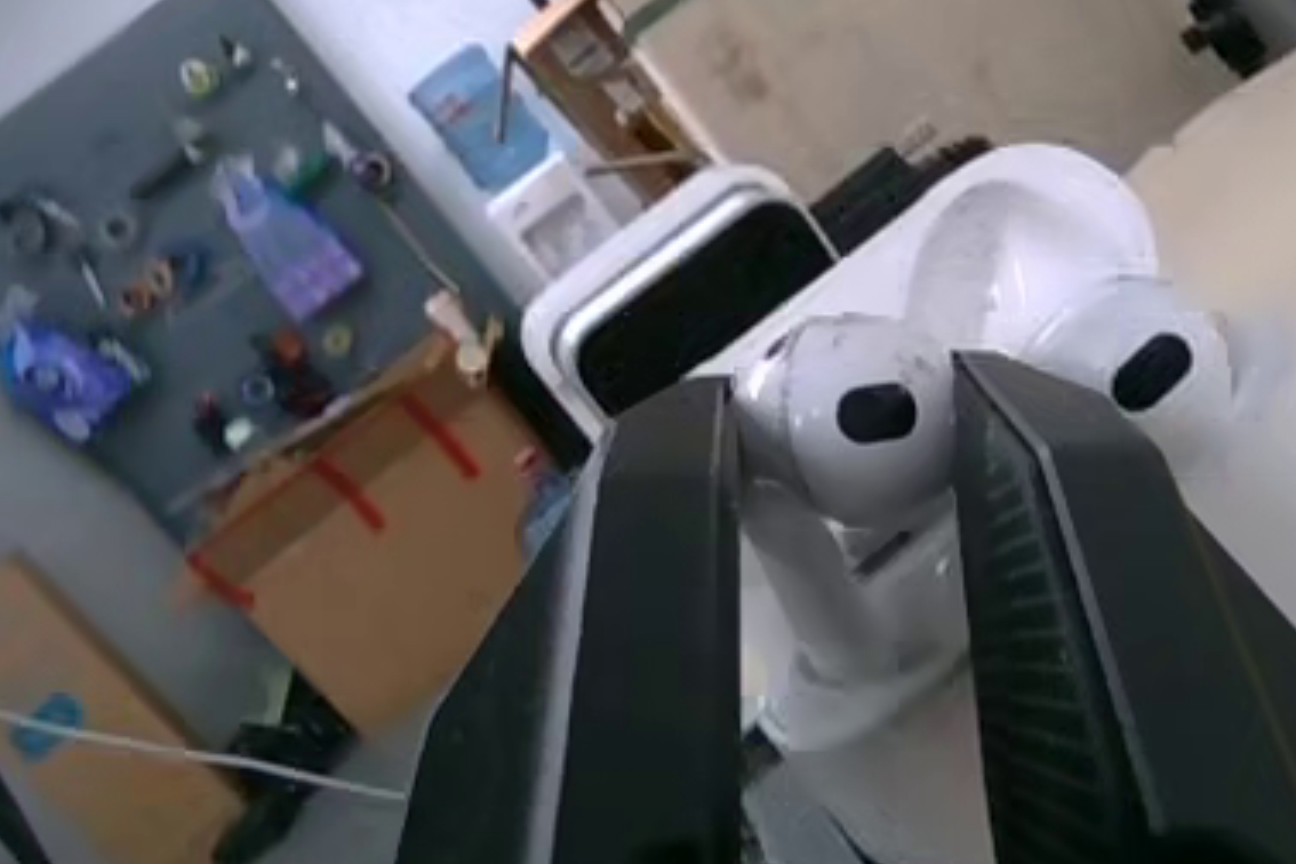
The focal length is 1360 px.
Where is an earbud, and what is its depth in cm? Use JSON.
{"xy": [845, 406], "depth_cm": 9.9}
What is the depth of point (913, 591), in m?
0.11
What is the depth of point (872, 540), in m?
0.10
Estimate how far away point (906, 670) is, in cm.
11.5
